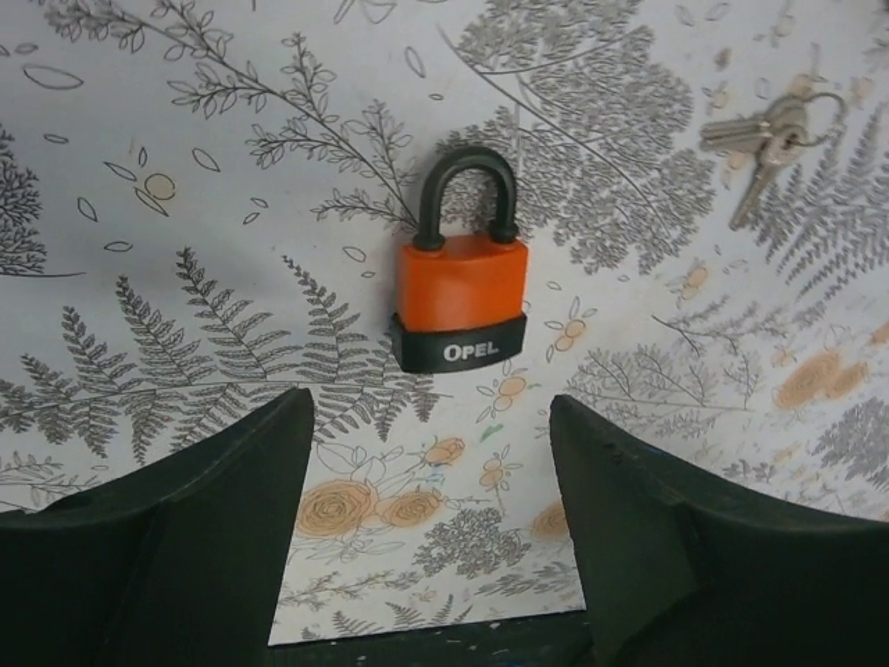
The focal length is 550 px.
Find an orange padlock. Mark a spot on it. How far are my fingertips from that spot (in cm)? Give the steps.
Where the fingertips would meet: pixel (428, 404), depth ~ 14.9 cm
Orange padlock: pixel (459, 320), depth ~ 17.7 cm
Ahead = object depth - fingertip depth = 17.7 - 14.9 = 2.8 cm
Right of the fingertips ~ 1.0 cm
Down from the fingertips ~ -2.4 cm
Straight-line distance = sqrt(ahead**2 + right**2 + down**2) = sqrt(2.8**2 + 1.0**2 + (-2.4)**2) = 3.8 cm
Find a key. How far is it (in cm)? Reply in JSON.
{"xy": [782, 149], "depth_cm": 20.5}
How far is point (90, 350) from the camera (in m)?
0.165
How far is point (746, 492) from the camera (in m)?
0.081
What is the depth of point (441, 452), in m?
0.249
